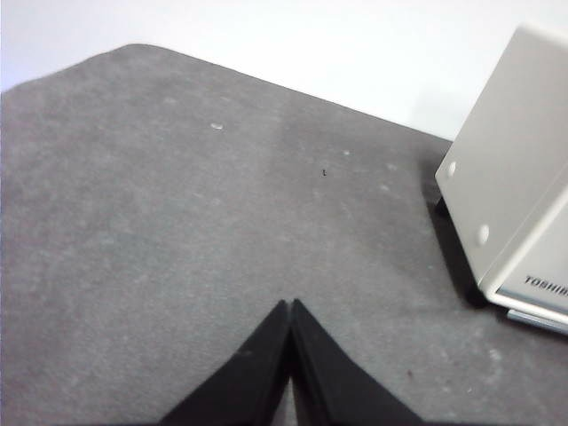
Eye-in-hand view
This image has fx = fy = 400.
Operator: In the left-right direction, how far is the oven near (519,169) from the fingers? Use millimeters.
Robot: right: 176 millimeters
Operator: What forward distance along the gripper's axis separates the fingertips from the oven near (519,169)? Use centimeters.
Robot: 20.1 centimeters
